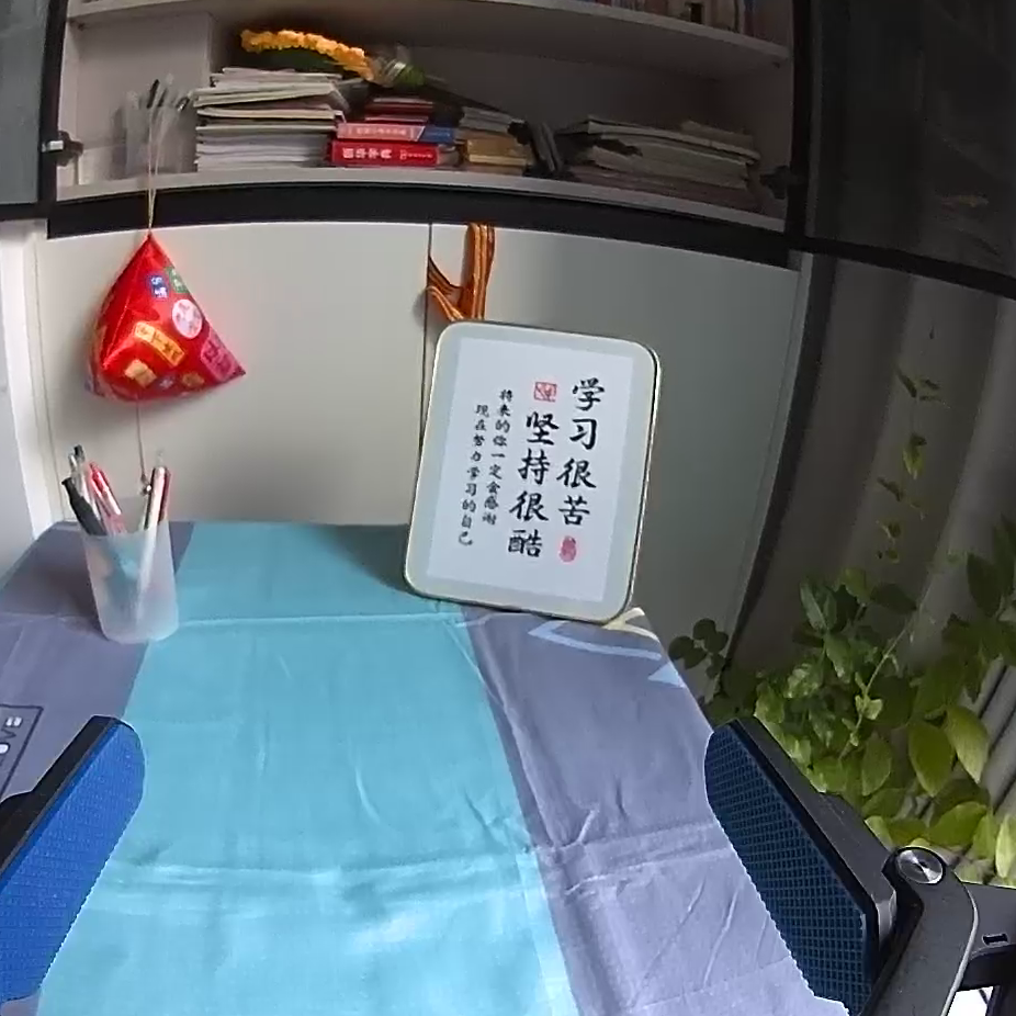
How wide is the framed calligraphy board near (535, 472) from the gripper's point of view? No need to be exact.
Approx. 0.19 m.
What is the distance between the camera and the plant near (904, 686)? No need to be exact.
Approx. 0.55 m.
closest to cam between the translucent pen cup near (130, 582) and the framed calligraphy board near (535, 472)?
The translucent pen cup.
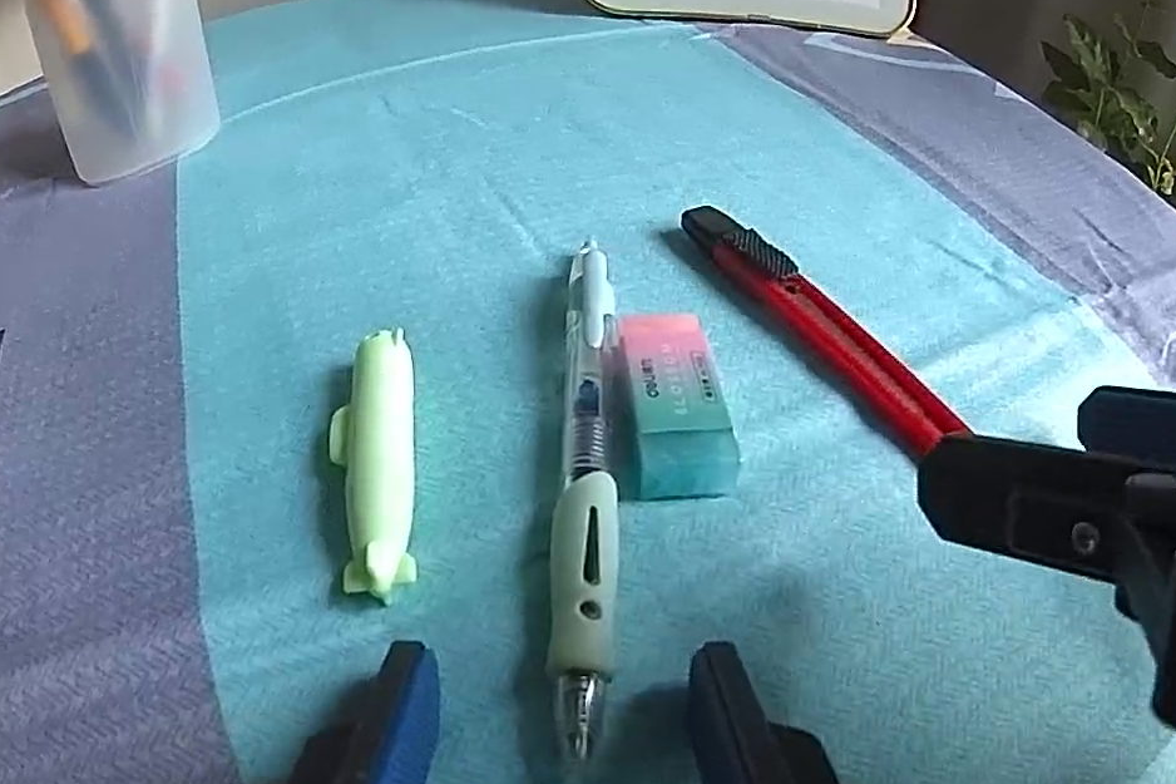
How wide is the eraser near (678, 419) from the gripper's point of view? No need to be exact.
Approx. 0.02 m.
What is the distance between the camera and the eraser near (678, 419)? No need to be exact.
Approx. 0.15 m.
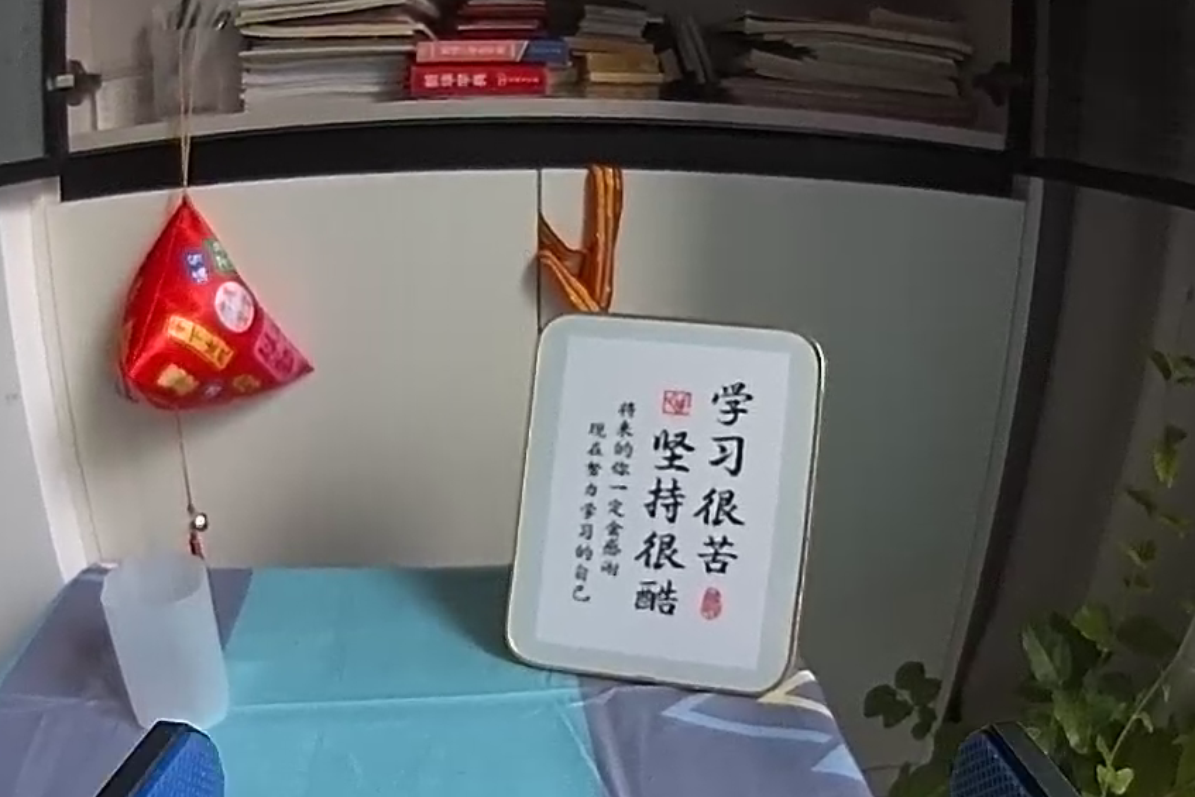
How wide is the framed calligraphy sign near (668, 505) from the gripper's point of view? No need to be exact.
Approx. 0.19 m.
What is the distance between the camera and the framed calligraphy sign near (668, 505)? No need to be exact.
Approx. 0.56 m.
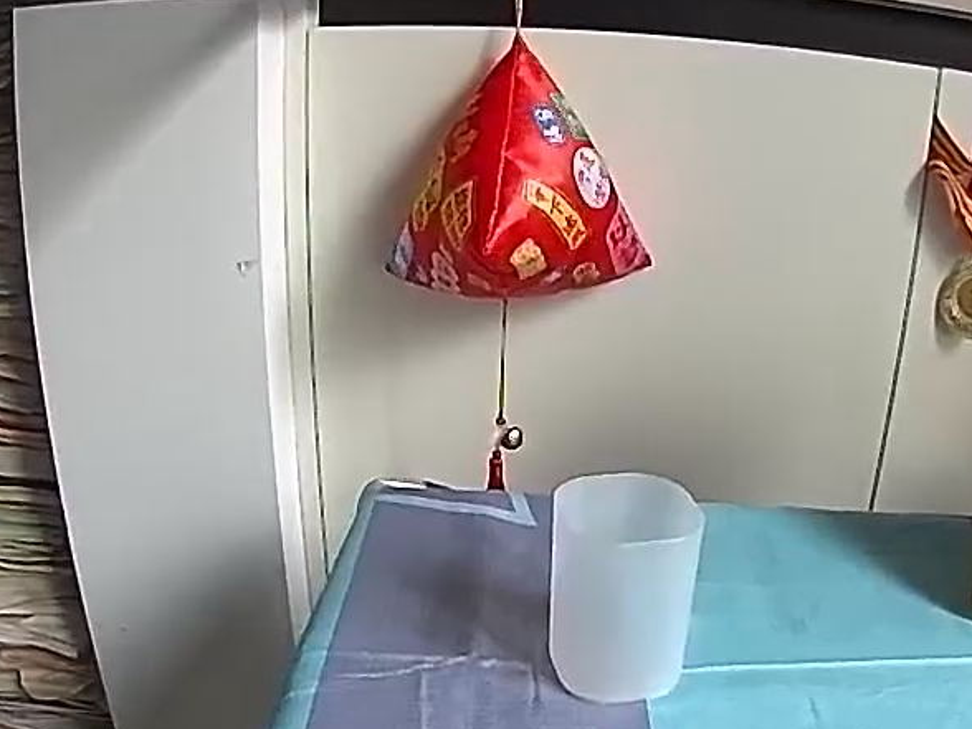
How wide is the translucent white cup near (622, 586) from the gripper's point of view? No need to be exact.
Approx. 0.07 m.
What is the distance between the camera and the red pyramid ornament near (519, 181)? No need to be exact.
Approx. 0.68 m.
